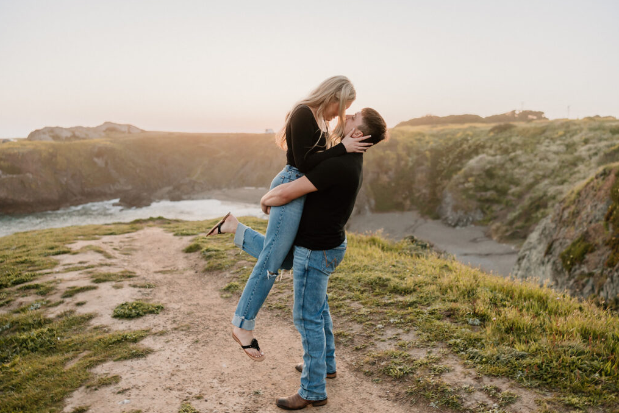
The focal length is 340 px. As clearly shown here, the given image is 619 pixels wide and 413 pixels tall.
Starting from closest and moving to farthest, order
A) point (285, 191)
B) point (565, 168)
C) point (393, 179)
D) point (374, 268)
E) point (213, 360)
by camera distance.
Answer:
point (285, 191)
point (213, 360)
point (374, 268)
point (565, 168)
point (393, 179)

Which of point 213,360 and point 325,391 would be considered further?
point 213,360

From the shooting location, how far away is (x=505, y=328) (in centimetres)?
470

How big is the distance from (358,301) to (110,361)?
4.08 metres

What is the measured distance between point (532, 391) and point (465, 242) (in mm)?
37532

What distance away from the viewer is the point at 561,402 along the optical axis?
130 inches

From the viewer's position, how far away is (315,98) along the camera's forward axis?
119 inches

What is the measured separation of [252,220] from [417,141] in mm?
53431

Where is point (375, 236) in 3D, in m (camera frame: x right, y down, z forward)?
(2.35, 1.07, 12.02)

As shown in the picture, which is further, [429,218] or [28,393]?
[429,218]

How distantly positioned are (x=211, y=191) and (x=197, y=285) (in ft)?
222

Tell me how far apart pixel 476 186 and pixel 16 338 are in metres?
49.2

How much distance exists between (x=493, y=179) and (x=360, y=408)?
49.4 meters

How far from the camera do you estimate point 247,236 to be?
3613 mm

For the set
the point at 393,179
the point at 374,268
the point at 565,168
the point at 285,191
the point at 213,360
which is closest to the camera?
the point at 285,191

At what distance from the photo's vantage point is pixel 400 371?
4.21 metres

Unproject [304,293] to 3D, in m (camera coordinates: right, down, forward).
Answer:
(-0.05, 0.85, 3.26)

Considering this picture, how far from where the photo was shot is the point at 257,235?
11.8 feet

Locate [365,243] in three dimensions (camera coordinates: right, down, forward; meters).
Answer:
(1.89, 1.25, 11.32)

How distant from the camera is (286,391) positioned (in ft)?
13.1

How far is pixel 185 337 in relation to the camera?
5.53m

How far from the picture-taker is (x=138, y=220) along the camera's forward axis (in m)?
19.6

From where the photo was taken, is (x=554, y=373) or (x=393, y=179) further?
(x=393, y=179)
